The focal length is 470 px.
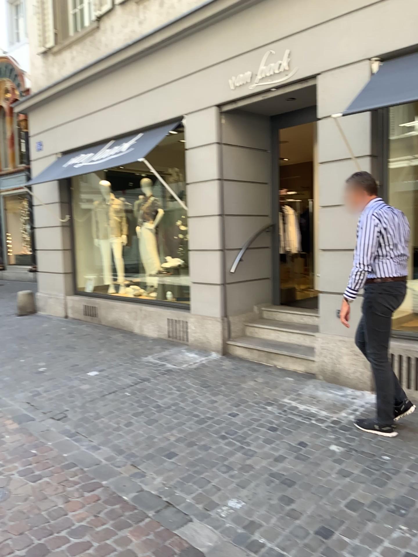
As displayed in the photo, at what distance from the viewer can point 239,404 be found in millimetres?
3975

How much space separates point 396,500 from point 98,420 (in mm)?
2275

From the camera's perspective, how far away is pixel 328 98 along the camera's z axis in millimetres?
4242

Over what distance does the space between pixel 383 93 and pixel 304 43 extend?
1413 millimetres

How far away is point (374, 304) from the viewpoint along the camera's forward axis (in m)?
3.14

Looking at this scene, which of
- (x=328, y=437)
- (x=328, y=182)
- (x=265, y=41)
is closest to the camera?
(x=328, y=437)

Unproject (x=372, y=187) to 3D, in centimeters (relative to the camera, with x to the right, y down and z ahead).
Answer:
(113, -62, 324)

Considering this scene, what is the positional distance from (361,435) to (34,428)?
247 cm

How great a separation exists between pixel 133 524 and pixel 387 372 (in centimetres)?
198

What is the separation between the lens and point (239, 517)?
8.15 feet

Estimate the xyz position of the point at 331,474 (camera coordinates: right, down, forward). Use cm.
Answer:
(74, 121, 286)

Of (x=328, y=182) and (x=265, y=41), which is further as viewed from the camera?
(x=265, y=41)

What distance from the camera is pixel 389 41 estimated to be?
149 inches

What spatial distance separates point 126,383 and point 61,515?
6.88 feet

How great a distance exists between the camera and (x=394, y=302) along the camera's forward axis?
313 cm

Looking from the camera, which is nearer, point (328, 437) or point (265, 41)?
point (328, 437)

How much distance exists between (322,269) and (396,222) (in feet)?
4.33

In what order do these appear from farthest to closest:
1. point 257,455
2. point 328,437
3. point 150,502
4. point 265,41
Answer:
1. point 265,41
2. point 328,437
3. point 257,455
4. point 150,502

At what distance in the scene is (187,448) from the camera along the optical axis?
3256 millimetres

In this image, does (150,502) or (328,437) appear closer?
(150,502)

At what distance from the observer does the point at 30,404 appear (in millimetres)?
4109

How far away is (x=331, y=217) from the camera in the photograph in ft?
14.2

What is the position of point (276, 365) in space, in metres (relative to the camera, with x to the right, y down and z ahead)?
(0.71, 0.94, 4.95)
